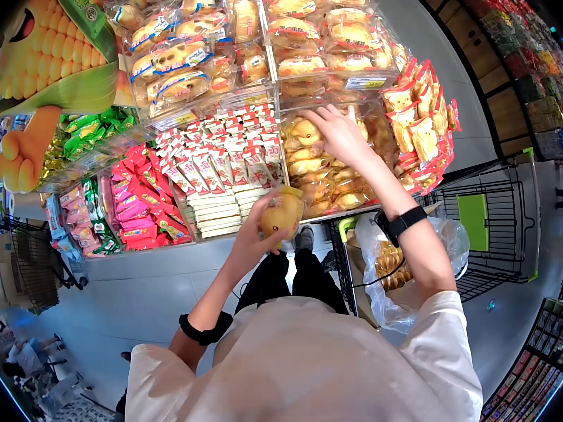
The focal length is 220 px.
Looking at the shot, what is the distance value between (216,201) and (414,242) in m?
0.395

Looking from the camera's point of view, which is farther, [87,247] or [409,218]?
[87,247]

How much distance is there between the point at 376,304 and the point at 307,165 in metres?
0.421

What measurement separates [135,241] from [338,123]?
0.544m

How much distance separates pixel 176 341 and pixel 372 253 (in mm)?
493

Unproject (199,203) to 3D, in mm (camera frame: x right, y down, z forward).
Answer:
(-187, -18, 469)

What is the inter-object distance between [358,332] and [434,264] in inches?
5.66

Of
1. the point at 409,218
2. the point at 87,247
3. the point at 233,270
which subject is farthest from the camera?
the point at 87,247

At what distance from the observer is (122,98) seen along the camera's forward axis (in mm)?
240

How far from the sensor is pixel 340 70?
11.50 inches

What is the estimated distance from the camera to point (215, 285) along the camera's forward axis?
12.51 inches

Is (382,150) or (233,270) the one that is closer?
(233,270)

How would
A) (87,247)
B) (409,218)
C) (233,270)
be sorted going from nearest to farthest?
(409,218), (233,270), (87,247)

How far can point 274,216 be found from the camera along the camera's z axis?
1.154ft

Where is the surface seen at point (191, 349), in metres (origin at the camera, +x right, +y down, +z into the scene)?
(-0.156, 0.239, 0.296)

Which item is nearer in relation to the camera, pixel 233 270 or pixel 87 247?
pixel 233 270

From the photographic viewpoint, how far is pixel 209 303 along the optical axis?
312 millimetres

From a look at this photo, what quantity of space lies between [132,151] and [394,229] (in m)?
0.509

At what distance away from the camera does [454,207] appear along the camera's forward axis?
33.17 inches

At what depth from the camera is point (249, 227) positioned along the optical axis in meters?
0.328

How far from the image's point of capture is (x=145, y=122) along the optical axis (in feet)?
0.986

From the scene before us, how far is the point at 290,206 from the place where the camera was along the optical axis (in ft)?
1.153

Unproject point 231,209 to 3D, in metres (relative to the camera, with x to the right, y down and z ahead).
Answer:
(-0.114, -0.004, 0.487)
